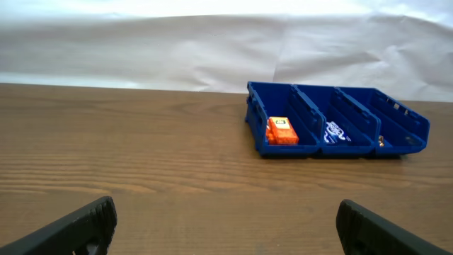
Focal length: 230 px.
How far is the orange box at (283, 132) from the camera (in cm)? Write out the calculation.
Actual span ≈ 5.5 cm
Opposite edges: (275, 117), (289, 144)
Span in the image = √((289 − 275)² + (144 − 117)²) = 30 px
Distance = focal length × actual span ÷ span in the image = 230 × 5.5 ÷ 30 = 42.2 cm
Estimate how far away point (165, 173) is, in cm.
35.0
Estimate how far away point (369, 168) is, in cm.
40.0
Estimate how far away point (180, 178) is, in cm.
34.4
